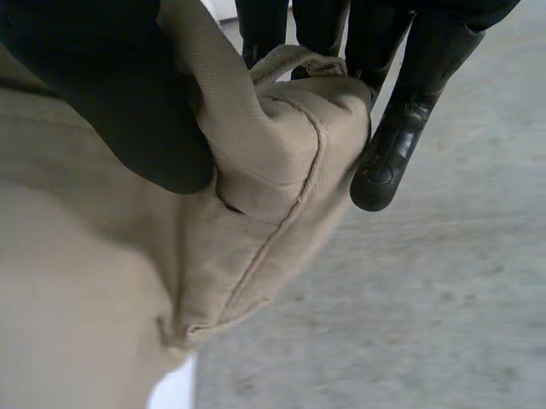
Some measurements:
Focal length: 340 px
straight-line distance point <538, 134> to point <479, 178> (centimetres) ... 13
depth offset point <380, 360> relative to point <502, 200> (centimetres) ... -7
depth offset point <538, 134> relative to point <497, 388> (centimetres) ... 14
